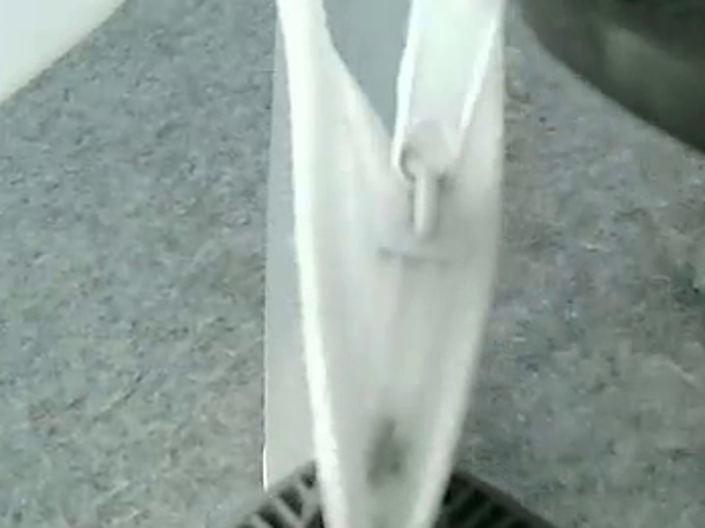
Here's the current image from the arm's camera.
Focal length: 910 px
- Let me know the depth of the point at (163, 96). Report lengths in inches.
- Its depth is about 15.9in.
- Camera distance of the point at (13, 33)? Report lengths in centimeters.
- The depth is 45.3cm.
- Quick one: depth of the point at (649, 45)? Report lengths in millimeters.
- 73mm from the camera.
